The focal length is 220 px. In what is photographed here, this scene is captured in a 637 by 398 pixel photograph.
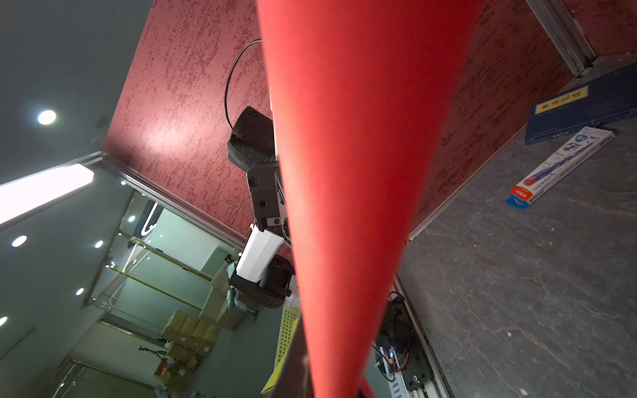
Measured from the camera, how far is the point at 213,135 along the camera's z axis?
66.2cm

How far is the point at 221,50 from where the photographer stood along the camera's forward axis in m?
0.572

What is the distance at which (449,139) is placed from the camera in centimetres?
68.4

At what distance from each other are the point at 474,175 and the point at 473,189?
0.076m

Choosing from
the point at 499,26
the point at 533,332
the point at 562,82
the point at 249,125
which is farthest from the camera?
the point at 562,82

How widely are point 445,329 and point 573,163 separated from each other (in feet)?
1.386

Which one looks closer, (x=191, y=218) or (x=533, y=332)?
(x=533, y=332)

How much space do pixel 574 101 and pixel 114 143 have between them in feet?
4.000

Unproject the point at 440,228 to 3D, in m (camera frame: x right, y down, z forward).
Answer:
(0.375, 0.093, 0.668)

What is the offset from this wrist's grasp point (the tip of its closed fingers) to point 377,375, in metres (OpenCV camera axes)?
(0.161, 0.385, 0.482)

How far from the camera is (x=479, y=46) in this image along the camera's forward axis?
585mm

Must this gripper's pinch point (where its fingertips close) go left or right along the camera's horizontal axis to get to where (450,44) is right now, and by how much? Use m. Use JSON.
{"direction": "right", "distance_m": 0.024}

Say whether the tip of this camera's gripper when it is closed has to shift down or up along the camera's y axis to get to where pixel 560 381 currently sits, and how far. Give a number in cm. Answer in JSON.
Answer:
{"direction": "down", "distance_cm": 21.3}

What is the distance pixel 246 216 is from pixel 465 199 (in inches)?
27.27

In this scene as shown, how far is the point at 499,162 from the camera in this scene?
0.616 m

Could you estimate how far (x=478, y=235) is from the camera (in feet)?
1.828

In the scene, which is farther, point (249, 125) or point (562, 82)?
point (562, 82)

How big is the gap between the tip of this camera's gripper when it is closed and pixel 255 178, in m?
0.139

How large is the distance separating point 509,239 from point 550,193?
0.394ft

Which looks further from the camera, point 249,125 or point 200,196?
point 200,196

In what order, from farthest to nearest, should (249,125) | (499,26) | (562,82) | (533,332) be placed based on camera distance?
1. (562,82)
2. (499,26)
3. (533,332)
4. (249,125)

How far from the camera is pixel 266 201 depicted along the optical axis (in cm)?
21.6

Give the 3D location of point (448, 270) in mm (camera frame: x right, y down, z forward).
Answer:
(346, 181, 577)

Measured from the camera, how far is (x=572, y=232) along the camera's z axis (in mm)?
415

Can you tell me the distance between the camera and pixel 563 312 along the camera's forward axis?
14.64 inches

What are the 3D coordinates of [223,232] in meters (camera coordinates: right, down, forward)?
(-0.318, 0.123, 0.773)

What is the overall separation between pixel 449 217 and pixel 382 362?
0.415m
